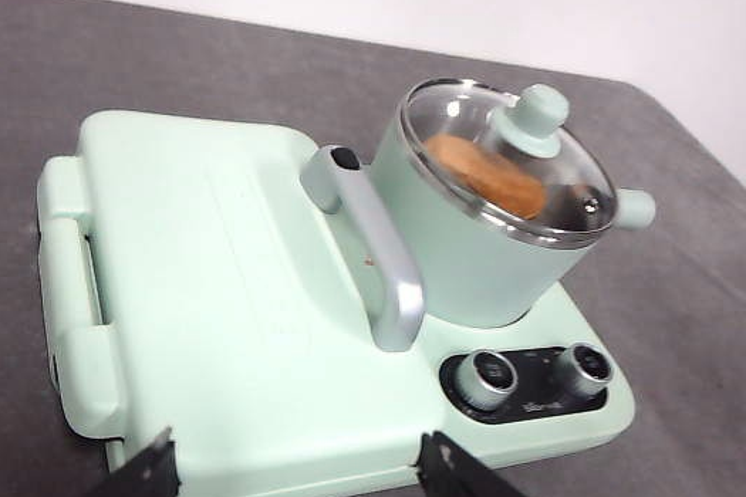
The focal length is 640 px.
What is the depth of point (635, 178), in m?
0.810
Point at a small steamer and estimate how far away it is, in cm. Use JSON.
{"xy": [462, 250], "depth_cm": 39.1}
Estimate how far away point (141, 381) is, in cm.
29.1
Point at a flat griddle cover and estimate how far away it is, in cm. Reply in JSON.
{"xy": [222, 286], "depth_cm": 34.2}
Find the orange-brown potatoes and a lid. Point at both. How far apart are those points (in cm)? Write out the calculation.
Orange-brown potatoes: pixel (483, 172), depth ≈ 41.2 cm
Lid: pixel (505, 151), depth ≈ 40.9 cm
Difference across the image ≈ 1.8 cm
Depth difference = 41.2 − 40.9 = 0.3 cm
Total distance = √(difference across the image² + depth difference²) = √(1.8² + 0.3²) = 1.8 cm
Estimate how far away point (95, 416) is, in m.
0.287
